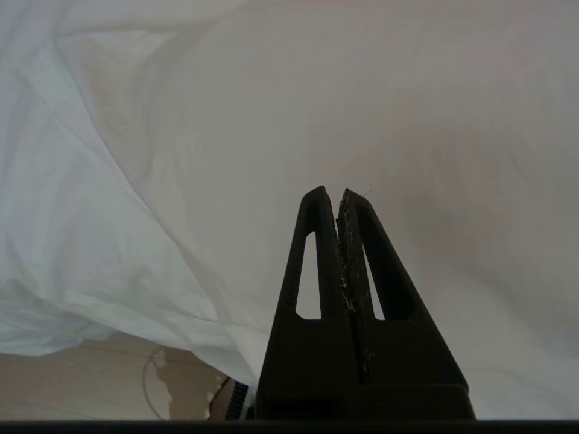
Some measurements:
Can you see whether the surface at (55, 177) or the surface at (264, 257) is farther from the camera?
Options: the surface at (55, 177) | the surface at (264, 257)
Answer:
the surface at (55, 177)
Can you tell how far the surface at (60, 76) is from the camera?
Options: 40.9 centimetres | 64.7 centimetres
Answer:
40.9 centimetres
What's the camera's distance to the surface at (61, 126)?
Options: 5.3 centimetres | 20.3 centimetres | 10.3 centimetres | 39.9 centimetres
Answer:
39.9 centimetres
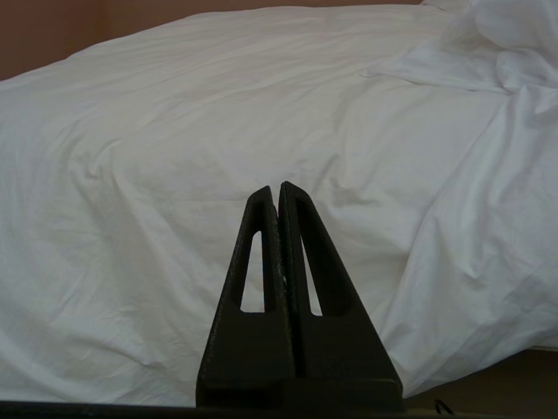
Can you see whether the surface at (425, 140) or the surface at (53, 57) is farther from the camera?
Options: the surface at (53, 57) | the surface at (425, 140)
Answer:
the surface at (53, 57)
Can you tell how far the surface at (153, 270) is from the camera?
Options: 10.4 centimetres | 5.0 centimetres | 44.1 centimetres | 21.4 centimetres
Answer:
44.1 centimetres
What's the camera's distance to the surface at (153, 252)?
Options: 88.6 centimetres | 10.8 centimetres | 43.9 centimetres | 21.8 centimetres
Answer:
43.9 centimetres
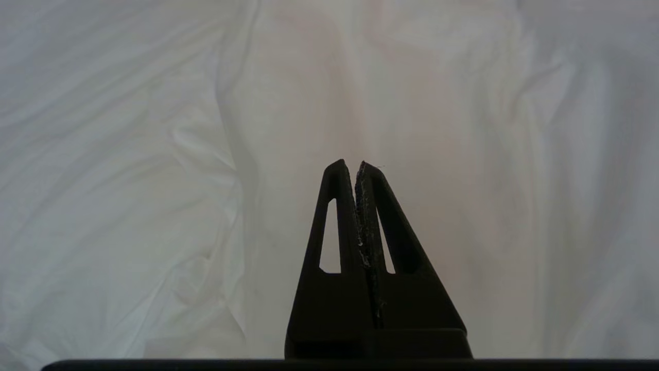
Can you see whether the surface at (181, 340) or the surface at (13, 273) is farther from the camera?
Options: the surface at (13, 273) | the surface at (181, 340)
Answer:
the surface at (13, 273)
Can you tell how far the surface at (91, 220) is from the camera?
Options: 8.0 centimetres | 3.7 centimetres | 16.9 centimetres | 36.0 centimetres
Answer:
36.0 centimetres
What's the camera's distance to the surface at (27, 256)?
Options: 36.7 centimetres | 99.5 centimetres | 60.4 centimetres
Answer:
36.7 centimetres
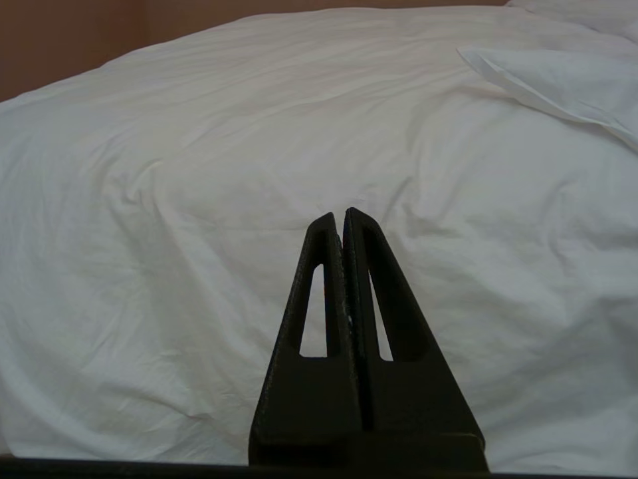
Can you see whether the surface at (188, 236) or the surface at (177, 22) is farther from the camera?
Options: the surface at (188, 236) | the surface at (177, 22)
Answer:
the surface at (177, 22)
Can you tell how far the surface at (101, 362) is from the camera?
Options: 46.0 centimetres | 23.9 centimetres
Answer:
46.0 centimetres
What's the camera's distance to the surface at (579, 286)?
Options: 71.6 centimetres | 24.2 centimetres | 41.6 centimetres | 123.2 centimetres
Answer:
41.6 centimetres
